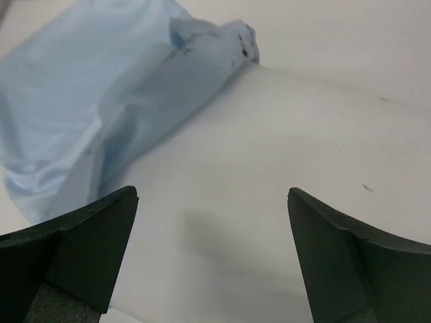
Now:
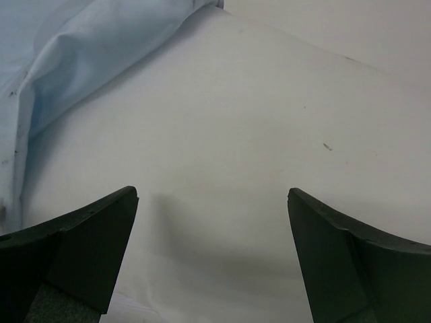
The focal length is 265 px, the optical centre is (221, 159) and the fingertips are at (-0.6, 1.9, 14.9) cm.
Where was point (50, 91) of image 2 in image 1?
[117, 147]
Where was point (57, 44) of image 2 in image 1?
[124, 111]
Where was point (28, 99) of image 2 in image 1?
[100, 155]
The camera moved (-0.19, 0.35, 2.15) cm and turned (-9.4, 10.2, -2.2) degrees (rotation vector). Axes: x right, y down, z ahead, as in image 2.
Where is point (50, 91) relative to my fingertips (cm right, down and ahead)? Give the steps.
Match in image 1: (117, 147)
Lens distortion: small
Corrected for the turn = (117, 147) rotated by (9.4, -10.2, 2.2) degrees = (56, 94)
Shift in x = 56 - 50 = 6 px, too small to triangulate
Depth by eye: about 17.7 cm
Right of the camera: about -11.6 cm
Down from the camera: about -4.6 cm
From the fingertips = (right, down, depth) - fingertips = (-11.6, -4.6, 17.7) - (-0.6, 1.9, 14.9) = (-11.0, -6.5, 2.8) cm
If I closed now, would that point be between the fingertips? no
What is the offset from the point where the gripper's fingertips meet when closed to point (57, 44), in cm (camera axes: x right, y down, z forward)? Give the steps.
Match in image 1: (124, 111)
Lens distortion: too large to triangulate
Depth by eye: about 15.9 cm
Right of the camera: about -10.0 cm
Down from the camera: about -7.0 cm
From the fingertips = (right, down, depth) - fingertips = (-10.0, -7.0, 15.9) - (-0.6, 1.9, 14.9) = (-9.4, -8.9, 1.0) cm
If I closed now, would that point be between the fingertips? no
